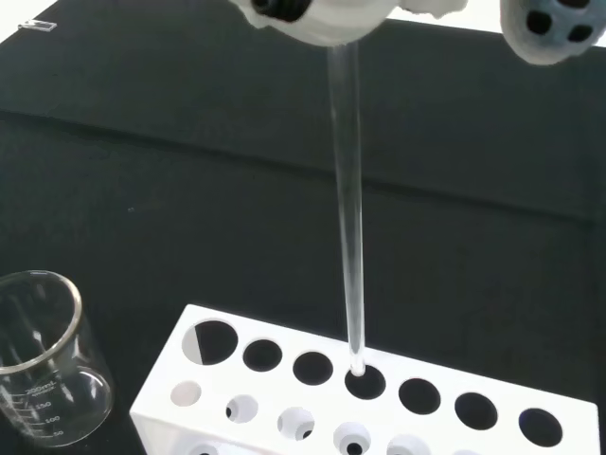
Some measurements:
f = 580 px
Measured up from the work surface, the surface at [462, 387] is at 87 millimeters.
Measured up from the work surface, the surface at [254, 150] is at 0 millimeters.
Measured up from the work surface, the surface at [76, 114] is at 0 millimeters.
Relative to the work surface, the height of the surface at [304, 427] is 75 millimeters.
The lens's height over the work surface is 360 millimeters.
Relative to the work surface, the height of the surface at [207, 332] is 78 millimeters.
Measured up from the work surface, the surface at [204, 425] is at 86 millimeters.
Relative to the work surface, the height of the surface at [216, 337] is 76 millimeters.
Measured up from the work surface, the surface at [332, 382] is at 87 millimeters.
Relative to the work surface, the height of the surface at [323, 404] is 86 millimeters.
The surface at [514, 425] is 87 millimeters above the work surface.
